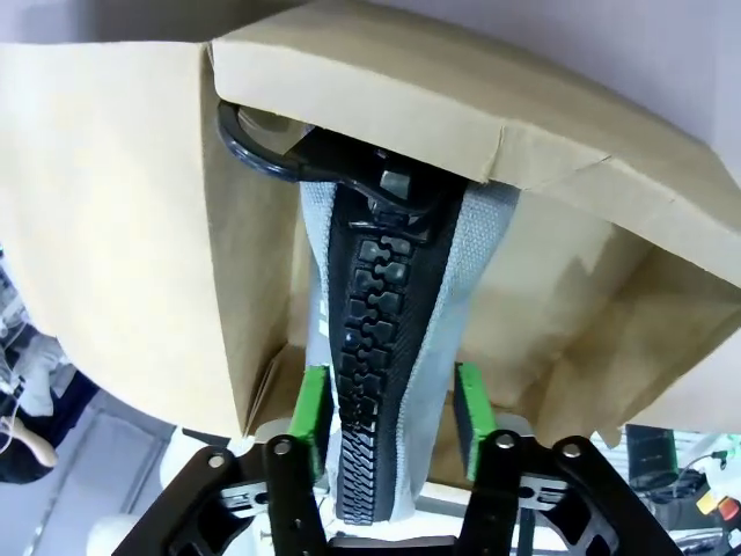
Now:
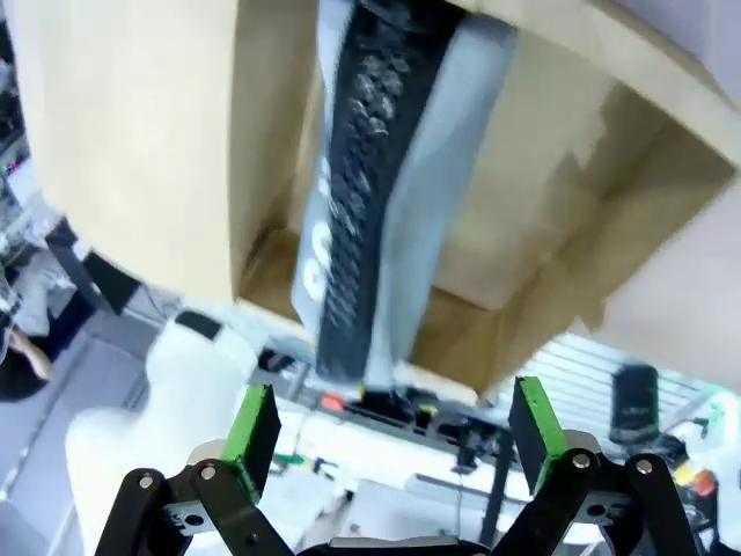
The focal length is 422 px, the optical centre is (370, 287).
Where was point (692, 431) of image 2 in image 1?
[711, 464]
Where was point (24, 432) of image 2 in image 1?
[37, 511]
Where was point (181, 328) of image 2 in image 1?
[189, 438]
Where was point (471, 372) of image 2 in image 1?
hidden
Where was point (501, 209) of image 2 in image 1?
[507, 318]
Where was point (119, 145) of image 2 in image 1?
[102, 298]
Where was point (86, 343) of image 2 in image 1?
[93, 419]
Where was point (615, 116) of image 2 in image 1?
hidden
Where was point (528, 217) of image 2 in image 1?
[535, 323]
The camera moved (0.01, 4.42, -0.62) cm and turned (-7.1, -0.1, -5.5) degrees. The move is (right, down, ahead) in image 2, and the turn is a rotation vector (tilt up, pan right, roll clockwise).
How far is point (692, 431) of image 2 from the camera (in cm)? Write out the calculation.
Same point in image 1: (711, 464)
Lens distortion: too large to triangulate
Estimated depth ≈ 55.9 cm
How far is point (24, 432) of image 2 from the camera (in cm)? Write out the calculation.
Same point in image 1: (37, 511)
Lens distortion: too large to triangulate
Estimated depth ≈ 254.0 cm
